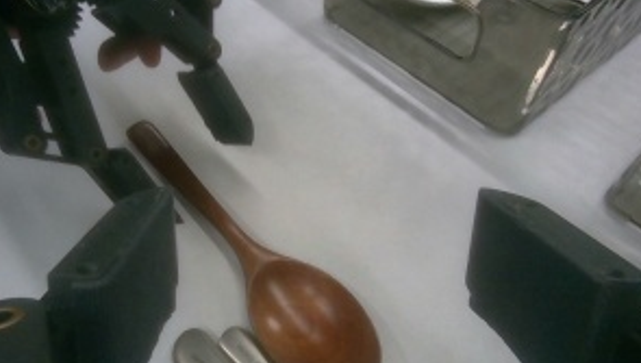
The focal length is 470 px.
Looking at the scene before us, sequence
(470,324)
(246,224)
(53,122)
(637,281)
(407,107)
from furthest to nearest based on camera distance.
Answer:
(407,107) > (246,224) > (470,324) > (53,122) > (637,281)

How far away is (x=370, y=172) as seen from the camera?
24.8 cm

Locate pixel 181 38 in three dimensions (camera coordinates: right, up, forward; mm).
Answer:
(-57, 59, 190)

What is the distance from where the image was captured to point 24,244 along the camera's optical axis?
0.727ft

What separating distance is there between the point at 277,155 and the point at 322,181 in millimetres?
30

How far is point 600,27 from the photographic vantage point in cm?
23.3

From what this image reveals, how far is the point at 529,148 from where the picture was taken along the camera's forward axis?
258mm

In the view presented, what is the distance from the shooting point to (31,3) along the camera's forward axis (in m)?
0.141

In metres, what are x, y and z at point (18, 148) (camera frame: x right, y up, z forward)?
(-0.103, 0.011, 0.152)

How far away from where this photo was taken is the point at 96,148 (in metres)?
0.167

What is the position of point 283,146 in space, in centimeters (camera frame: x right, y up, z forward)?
(-2.1, 1.9, 25.8)

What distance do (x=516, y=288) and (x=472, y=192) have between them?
6.23 inches

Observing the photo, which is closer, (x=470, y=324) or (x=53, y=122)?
(x=53, y=122)

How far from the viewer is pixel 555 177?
0.810 ft

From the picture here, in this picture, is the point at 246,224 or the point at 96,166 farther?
the point at 246,224

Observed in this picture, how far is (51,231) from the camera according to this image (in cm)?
22.6

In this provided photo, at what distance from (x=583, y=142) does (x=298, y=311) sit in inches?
7.14

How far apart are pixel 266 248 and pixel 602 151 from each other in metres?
0.182

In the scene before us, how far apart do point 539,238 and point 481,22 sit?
0.170 metres

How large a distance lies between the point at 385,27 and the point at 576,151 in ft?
0.402

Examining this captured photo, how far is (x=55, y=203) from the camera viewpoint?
0.774 ft

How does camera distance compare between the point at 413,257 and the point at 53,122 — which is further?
the point at 413,257

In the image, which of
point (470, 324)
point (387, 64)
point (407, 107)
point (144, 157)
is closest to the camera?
point (470, 324)
